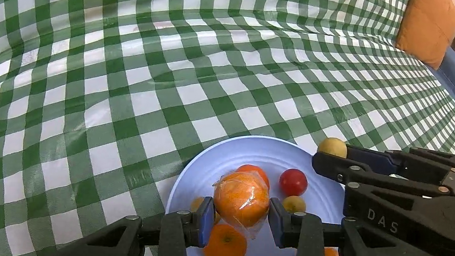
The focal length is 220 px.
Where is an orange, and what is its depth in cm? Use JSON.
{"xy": [241, 195], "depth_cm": 12.6}
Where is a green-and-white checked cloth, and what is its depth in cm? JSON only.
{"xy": [143, 51], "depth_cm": 25.7}
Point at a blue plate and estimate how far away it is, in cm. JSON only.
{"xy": [274, 155], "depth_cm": 21.4}
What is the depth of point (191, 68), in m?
0.27
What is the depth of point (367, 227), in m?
0.08
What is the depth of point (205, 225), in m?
0.10
